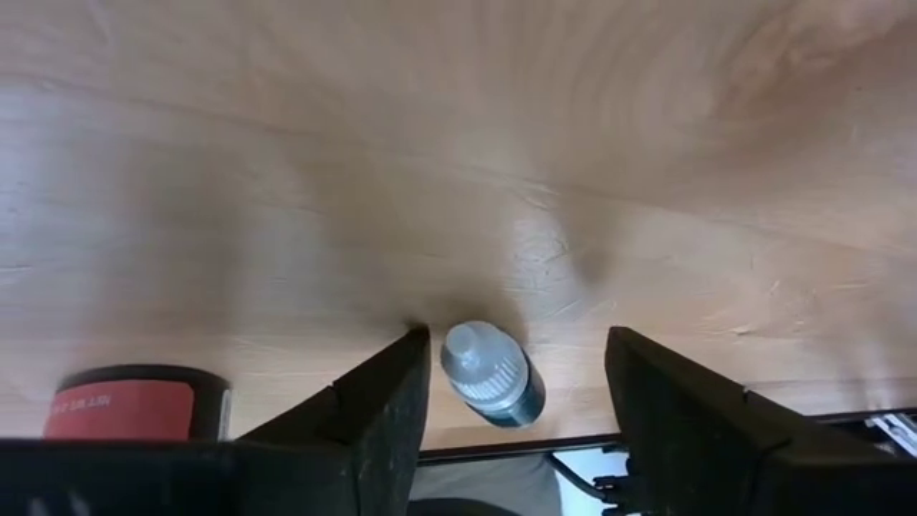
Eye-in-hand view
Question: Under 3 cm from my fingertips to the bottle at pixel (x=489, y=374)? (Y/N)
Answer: Y

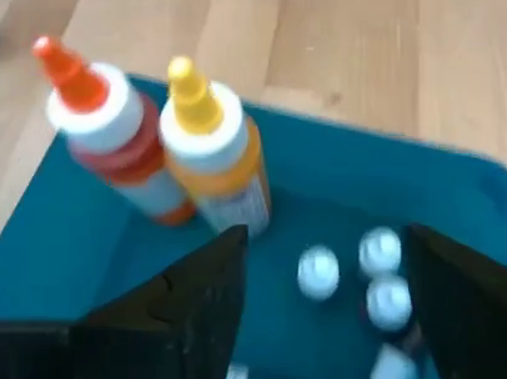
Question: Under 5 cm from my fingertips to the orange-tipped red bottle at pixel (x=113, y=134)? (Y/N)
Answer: N

